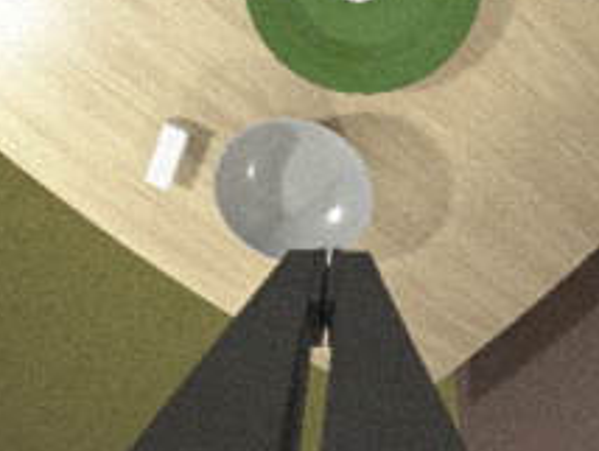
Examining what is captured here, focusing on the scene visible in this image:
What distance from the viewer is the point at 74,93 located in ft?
1.759

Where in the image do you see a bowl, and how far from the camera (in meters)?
(292, 189), 0.546 meters

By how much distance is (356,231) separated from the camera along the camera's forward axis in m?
0.521

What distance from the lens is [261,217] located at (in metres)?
0.557

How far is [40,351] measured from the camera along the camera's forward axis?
1808 millimetres

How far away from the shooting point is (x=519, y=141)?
48.2 centimetres

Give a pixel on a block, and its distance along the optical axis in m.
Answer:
[169,152], 0.533 m

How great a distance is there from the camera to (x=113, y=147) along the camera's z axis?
1.842ft

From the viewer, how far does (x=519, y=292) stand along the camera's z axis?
574mm

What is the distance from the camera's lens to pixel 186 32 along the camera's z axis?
0.482 meters
